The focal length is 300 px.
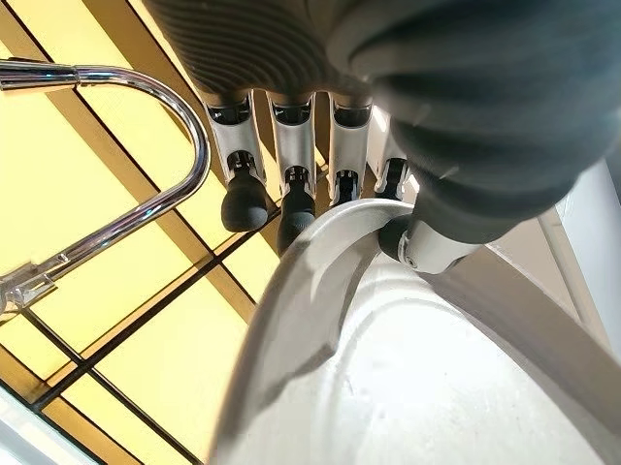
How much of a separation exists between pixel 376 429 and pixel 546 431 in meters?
0.071

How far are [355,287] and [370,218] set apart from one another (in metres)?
0.023

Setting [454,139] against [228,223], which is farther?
[228,223]

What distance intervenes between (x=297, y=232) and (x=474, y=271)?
0.073 meters

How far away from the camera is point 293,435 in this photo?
7.0 cm

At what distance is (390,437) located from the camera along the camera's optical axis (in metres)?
0.087

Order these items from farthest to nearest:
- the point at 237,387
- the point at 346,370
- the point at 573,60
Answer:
the point at 346,370 → the point at 237,387 → the point at 573,60

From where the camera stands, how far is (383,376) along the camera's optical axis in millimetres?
94

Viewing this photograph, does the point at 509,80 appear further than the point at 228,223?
No

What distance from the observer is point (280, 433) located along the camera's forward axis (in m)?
0.067

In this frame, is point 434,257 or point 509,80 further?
point 434,257

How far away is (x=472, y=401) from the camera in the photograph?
0.341 feet

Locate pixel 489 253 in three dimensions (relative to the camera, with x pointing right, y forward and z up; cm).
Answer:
(6.7, 11.9, -0.1)

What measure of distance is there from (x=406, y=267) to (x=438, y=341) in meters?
0.028

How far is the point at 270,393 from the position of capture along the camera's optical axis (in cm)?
6.7

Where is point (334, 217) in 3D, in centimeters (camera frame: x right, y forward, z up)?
(0.5, 8.5, 0.9)

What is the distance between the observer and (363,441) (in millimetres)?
82

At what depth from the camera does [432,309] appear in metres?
0.114

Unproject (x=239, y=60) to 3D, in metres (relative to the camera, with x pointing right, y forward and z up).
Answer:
(-0.016, 0.061, 0.038)

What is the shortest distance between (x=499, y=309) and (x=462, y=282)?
1.8cm

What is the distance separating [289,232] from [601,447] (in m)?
0.138

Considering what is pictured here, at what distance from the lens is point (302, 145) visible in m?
0.099

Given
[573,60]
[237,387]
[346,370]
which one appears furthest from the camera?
[346,370]
